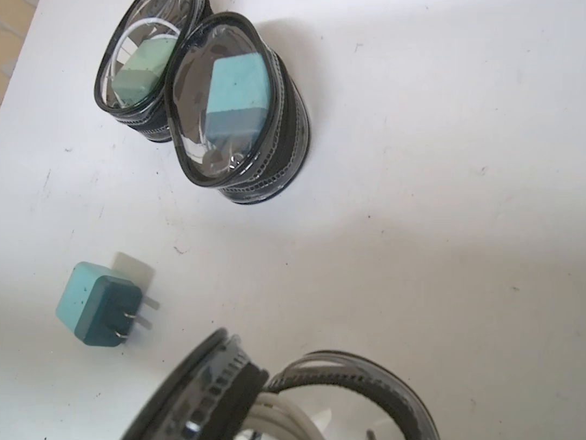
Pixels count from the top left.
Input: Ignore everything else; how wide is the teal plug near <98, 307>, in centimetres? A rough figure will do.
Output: Roughly 5 centimetres
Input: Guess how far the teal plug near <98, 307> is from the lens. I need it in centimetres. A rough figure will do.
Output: Roughly 23 centimetres
